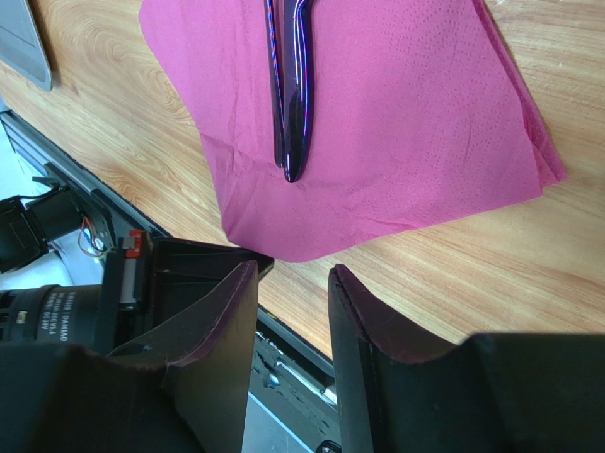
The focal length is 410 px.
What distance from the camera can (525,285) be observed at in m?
0.18

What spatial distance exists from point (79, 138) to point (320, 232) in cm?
38.4

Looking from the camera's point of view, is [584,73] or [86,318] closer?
[584,73]

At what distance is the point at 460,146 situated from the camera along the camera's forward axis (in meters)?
0.17

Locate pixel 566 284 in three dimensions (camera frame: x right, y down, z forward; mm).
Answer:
(105, 23, 163)

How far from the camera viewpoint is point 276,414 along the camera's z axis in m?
0.43

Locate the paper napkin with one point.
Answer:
(405,122)

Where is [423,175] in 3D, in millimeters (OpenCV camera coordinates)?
(54, -23, 183)

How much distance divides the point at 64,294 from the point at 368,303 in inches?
7.76

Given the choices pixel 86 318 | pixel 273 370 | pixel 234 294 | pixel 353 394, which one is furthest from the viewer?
pixel 273 370

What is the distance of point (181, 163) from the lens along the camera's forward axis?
1.104 ft

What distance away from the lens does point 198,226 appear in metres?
0.37

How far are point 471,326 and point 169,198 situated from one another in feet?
0.94

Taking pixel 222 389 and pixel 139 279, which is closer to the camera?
pixel 222 389

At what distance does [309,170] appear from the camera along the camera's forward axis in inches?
9.15

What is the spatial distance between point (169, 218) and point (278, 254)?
0.554 ft

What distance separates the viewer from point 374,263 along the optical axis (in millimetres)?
233

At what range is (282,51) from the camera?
0.670ft
